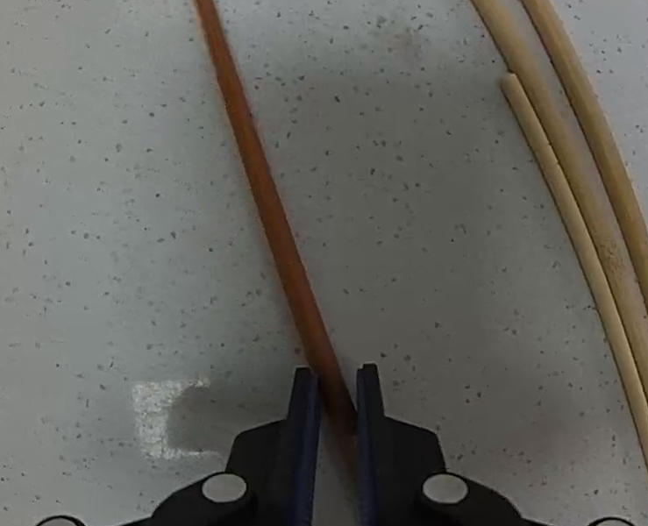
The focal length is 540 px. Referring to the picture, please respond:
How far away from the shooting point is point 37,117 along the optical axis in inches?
5.15

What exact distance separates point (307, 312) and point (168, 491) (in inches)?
2.38

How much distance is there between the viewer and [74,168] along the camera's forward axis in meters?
0.13

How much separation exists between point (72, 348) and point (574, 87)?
154 mm

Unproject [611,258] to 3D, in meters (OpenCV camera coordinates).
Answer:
(0.079, -0.001, 0.133)

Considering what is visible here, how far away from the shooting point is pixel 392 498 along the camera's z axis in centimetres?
7.8

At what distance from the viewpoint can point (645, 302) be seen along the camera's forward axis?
0.443ft

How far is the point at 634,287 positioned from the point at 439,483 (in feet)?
0.31

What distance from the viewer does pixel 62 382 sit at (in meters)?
0.13

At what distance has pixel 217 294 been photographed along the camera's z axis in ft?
0.43

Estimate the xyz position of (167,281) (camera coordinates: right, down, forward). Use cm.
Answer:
(-3.9, 0.5, 13.1)

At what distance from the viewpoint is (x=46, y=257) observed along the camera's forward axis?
13.0 centimetres

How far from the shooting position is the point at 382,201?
134 millimetres
